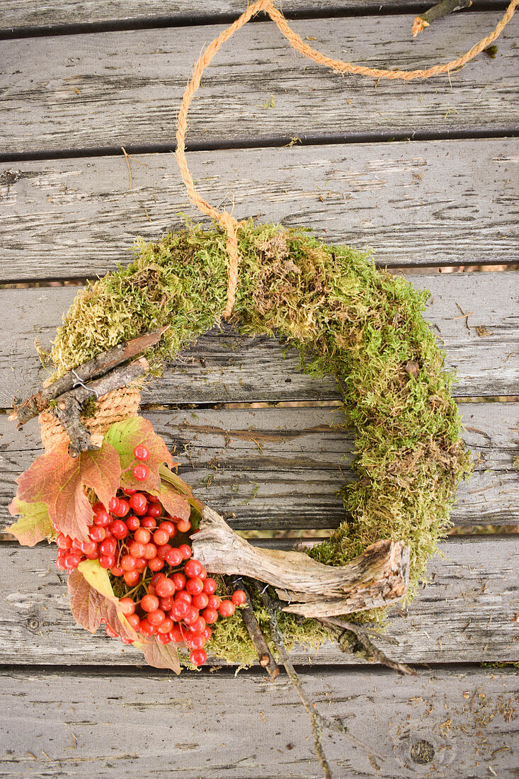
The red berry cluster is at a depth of 0.32 metres.
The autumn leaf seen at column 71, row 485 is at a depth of 0.31 metres.
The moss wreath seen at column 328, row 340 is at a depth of 0.37 metres.
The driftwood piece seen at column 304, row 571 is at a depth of 0.34 metres.
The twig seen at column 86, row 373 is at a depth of 0.33 metres.
